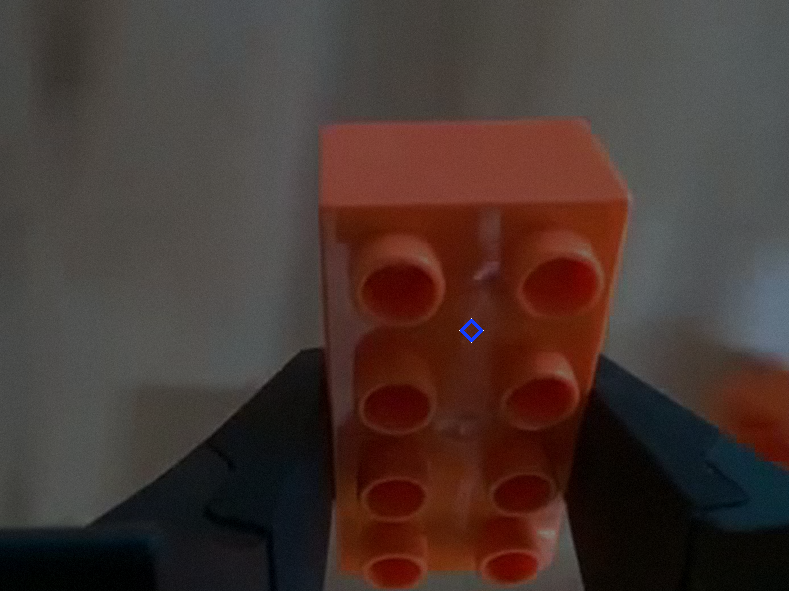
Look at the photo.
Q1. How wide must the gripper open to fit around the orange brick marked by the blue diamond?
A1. around 3.0 centimeters

